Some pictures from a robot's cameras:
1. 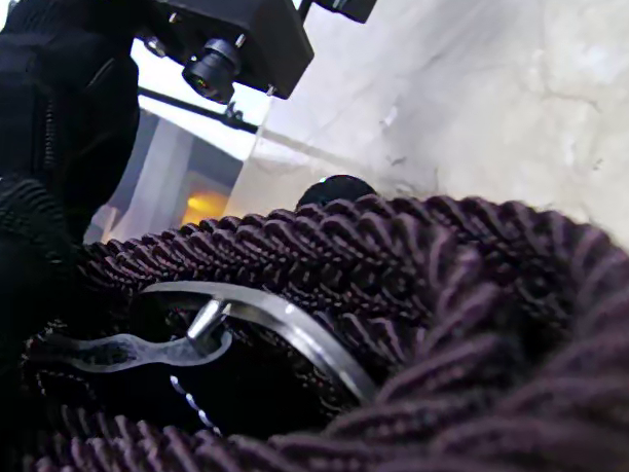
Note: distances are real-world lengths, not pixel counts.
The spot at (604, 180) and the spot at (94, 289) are 0.198m apart.
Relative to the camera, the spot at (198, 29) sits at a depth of 0.177m.
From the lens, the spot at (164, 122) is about 1.016m away.
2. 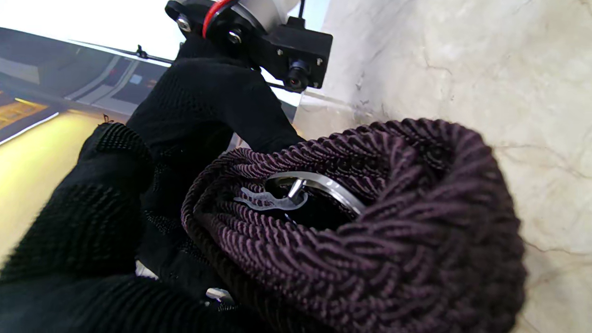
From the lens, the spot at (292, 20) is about 0.186m away.
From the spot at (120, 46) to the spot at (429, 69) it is 1.101m.
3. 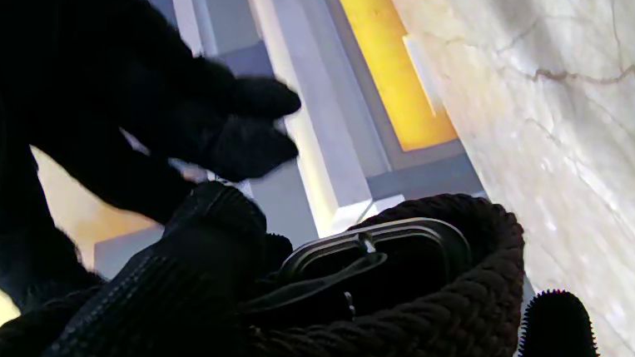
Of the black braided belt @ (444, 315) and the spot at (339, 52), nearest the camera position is the black braided belt @ (444, 315).
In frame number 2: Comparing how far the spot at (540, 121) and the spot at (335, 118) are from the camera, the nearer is the spot at (540, 121).
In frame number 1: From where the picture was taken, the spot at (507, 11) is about 0.334m away.
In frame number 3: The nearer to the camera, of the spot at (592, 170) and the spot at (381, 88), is the spot at (592, 170).
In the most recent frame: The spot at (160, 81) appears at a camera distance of 0.161m.
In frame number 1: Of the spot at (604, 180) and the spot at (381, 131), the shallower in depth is the spot at (604, 180).
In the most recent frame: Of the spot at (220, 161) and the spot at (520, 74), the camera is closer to the spot at (220, 161).
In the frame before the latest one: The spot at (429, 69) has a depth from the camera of 0.249m.
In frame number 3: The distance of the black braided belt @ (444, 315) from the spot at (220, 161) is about 0.087m.
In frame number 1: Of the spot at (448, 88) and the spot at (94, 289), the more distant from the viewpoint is the spot at (448, 88).
